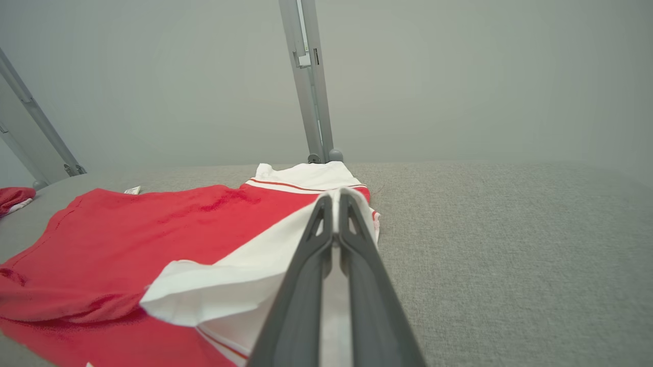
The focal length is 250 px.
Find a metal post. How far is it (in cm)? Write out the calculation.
Location: (304, 76)
Endpoints: (294, 83), (325, 78)
Apparent size = √((325 − 294)² + (83 − 78)²) = 31 px
Physical size ≈ 7.2 cm
Distance from the camera = focal length × physical size ÷ apparent size = 250 × 7.2 ÷ 31 = 58.1 cm
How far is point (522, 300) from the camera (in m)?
0.18
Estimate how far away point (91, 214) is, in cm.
33.2
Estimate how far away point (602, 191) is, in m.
0.26
